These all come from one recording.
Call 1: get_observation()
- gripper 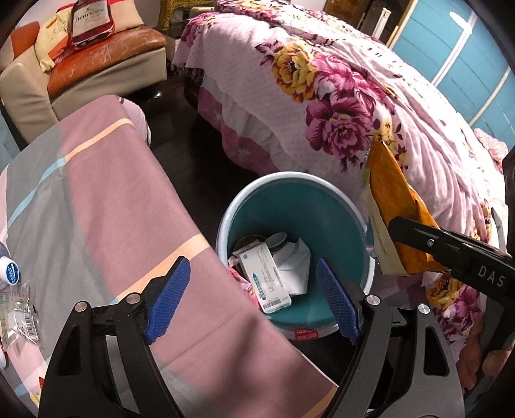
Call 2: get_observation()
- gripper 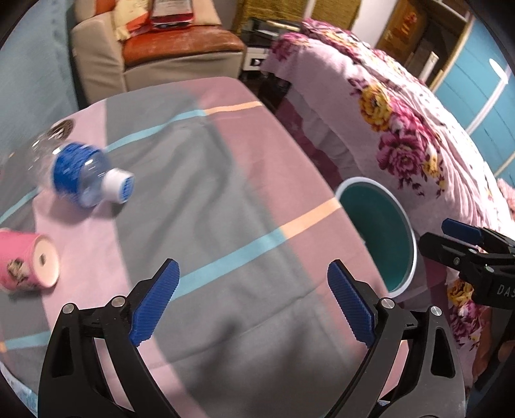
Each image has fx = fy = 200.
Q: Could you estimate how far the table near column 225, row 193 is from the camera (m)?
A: 0.206 meters
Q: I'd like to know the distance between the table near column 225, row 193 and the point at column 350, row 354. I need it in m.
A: 0.222 meters
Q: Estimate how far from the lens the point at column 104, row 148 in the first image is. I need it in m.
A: 0.189 meters
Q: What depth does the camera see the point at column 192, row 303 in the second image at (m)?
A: 0.150 meters
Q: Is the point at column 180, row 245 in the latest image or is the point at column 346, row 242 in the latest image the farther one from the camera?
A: the point at column 346, row 242 in the latest image
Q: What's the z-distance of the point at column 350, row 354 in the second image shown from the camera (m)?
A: 0.147 meters
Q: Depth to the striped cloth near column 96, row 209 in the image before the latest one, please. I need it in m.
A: 0.157 meters
